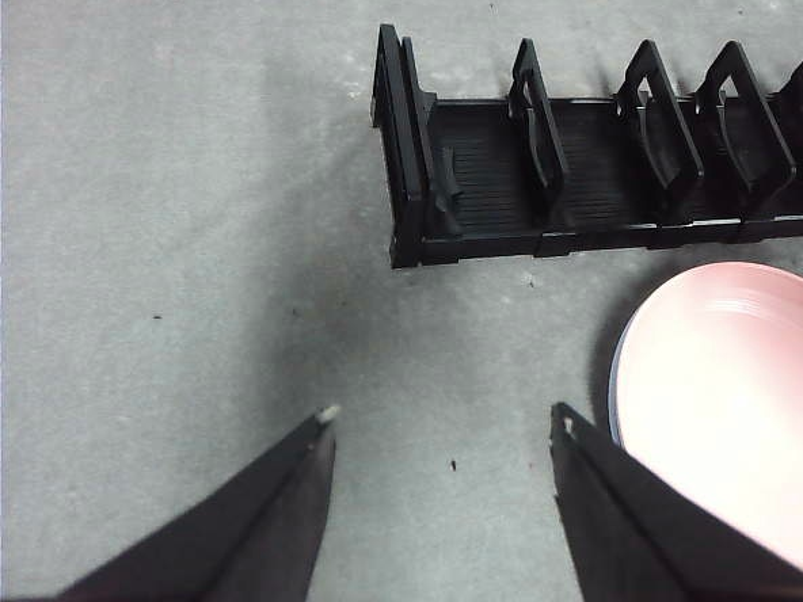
- how far is the rack near (596, 156) in front of gripper along the direction its pointing
- approx. 321 mm
- The gripper must shift which way to line up with the rack near (596, 156), left or right?
- right
- How much more forward travel do the fingers need to be level with the pink plate near (748, 411)?
- approx. 213 mm
